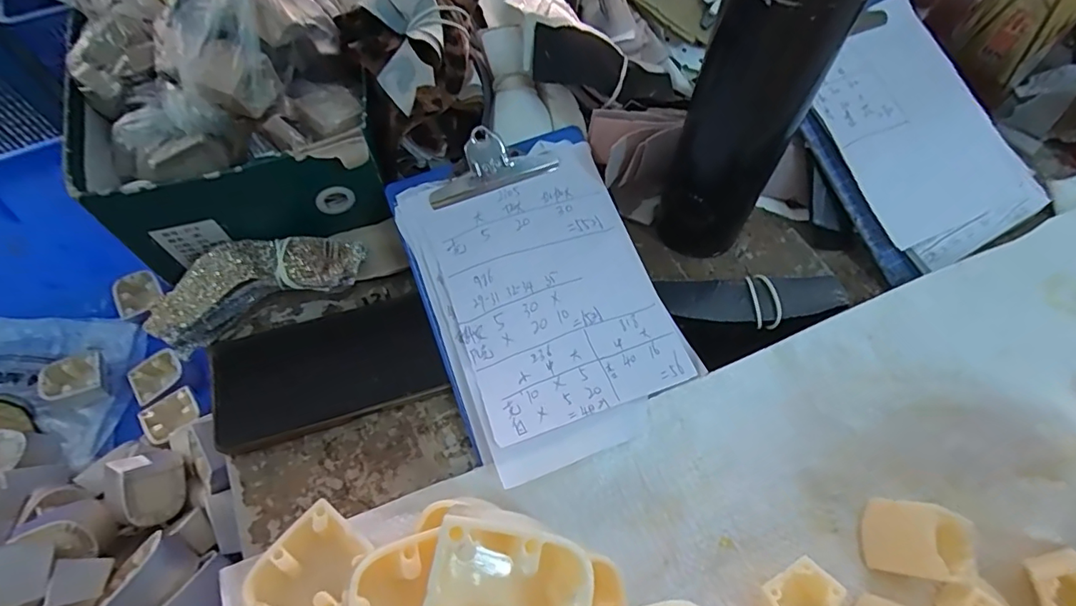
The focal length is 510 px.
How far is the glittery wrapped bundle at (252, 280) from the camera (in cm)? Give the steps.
Edges: (149, 335), (357, 242)
True size ≈ 15.7 cm
Size in the image = √((357 - 149)² + (335 - 242)²) = 228 px
Depth = focal length · true size / size in the image = 510 · 15.7 / 228 = 35.1 cm
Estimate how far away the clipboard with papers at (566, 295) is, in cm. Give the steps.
Edges: (511, 158), (619, 442)
True size ≈ 19.9 cm
Size in the image = √((619 - 511)² + (442 - 158)²) = 304 px
Depth = focal length · true size / size in the image = 510 · 19.9 / 304 = 33.4 cm
